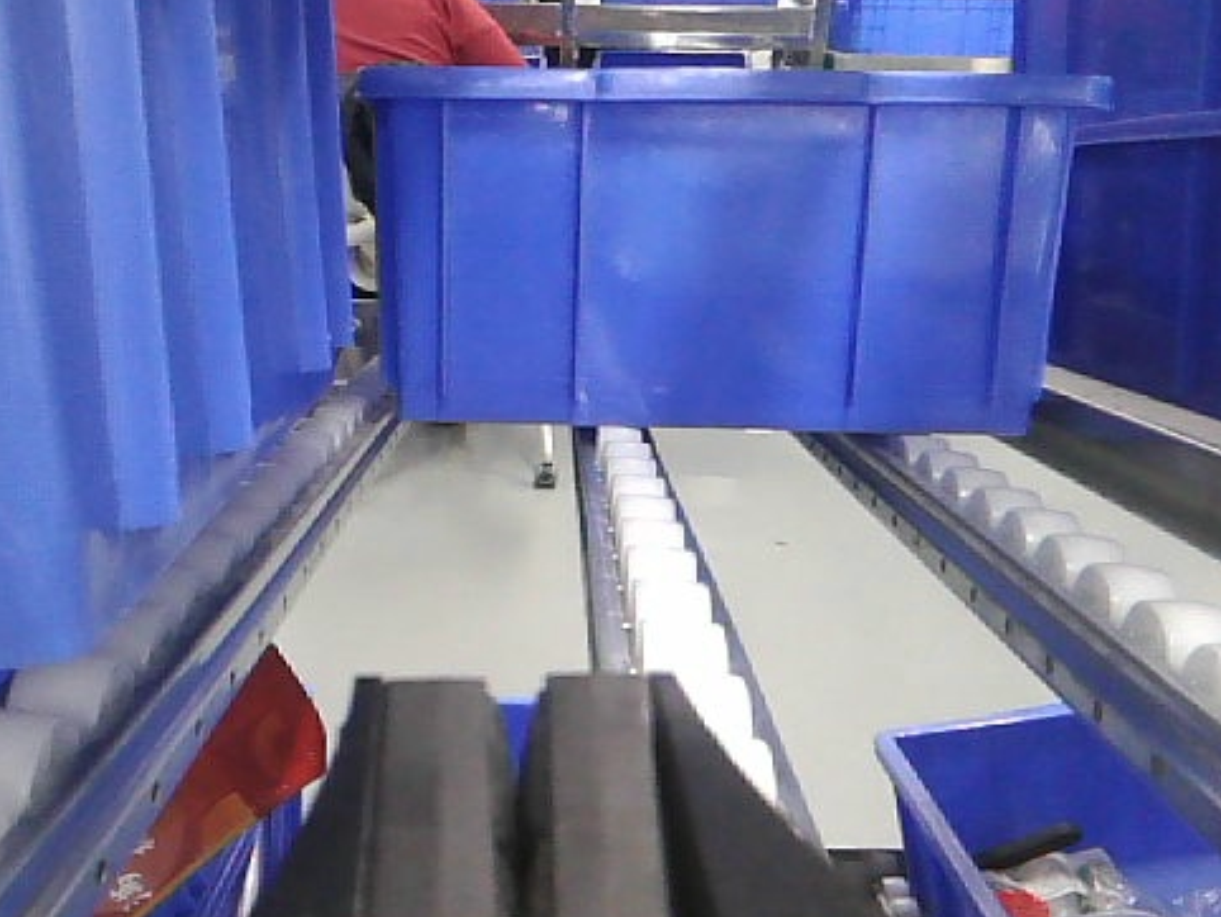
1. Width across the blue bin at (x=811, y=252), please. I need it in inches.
6.6 in
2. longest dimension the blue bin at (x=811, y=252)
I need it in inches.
12.6 in
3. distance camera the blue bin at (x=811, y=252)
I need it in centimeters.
60.6 cm
